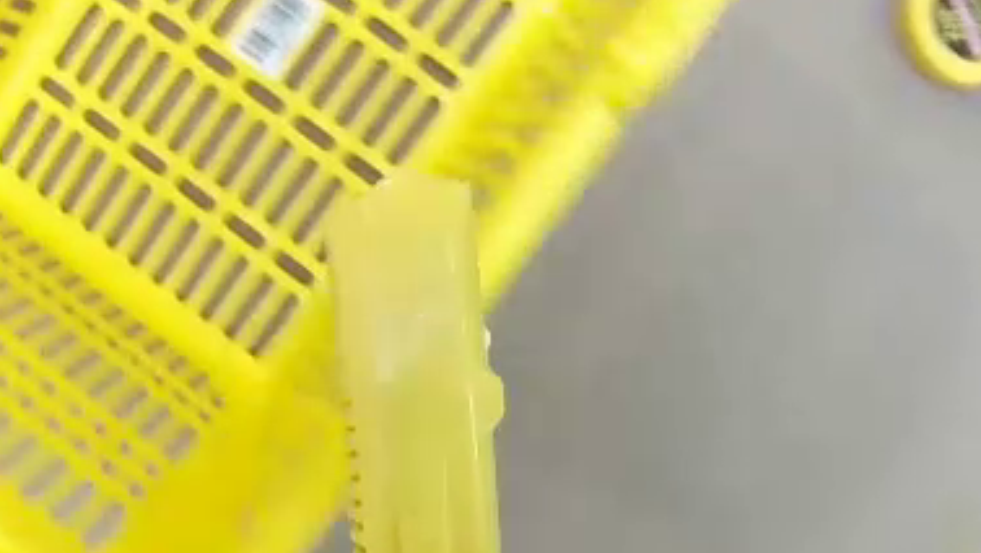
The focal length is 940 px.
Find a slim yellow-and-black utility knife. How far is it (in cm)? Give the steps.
Pixel: (416, 427)
Edges: (357, 548), (499, 535)
Apparent size = sqrt((499 - 357)^2 + (548 - 535)^2) = 143 px
Actual size: about 2.1 cm
Depth = focal length * actual size / apparent size = 940 * 2.1 / 143 = 13.8 cm
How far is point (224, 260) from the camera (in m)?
0.42
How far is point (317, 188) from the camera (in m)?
0.40
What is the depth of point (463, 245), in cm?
12.6
